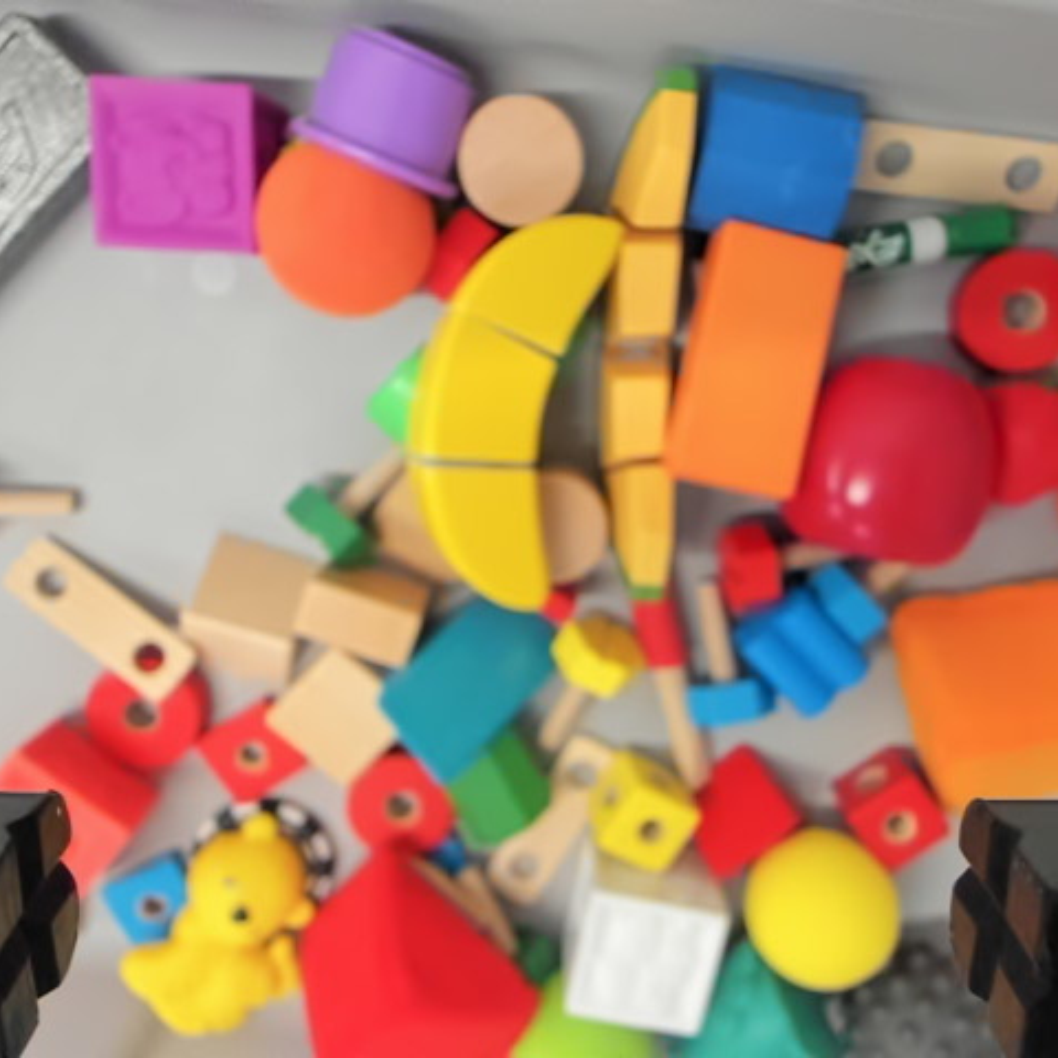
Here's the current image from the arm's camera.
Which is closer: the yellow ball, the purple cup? purple cup
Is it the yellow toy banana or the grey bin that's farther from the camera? grey bin
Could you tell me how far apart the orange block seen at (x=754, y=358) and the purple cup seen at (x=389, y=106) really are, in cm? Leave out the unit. 14.8
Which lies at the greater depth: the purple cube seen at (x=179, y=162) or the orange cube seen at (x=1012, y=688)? orange cube
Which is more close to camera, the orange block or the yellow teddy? orange block
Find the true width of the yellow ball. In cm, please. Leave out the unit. 6.6
